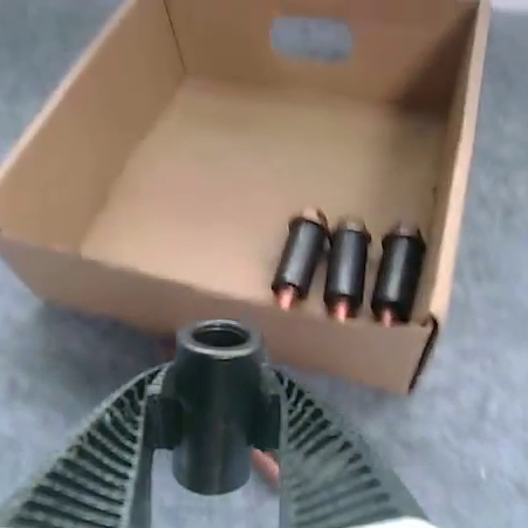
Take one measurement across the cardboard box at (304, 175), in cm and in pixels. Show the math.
True size ≈ 18.1 cm
Edge pixels: (25, 133), (462, 200)
Size in pixels = √((462 − 25)² + (200 − 133)²) = 442 px
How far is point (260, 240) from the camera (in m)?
0.273
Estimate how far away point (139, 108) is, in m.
0.299
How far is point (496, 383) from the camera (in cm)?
22.6
